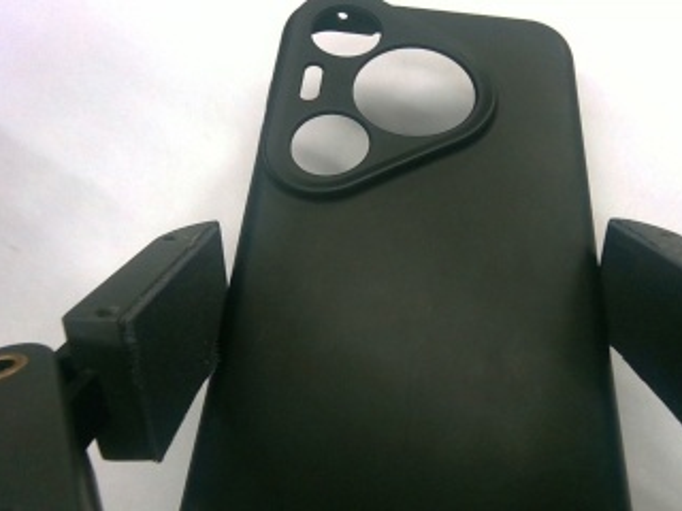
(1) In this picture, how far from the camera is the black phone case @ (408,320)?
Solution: 0.08 meters
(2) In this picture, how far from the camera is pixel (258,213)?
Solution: 0.09 meters
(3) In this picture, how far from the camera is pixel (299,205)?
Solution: 0.09 meters
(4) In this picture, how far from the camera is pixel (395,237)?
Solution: 0.09 meters
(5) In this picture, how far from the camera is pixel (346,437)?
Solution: 0.08 meters
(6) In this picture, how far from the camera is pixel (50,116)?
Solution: 0.18 meters
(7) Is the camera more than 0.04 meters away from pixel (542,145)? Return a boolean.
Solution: true
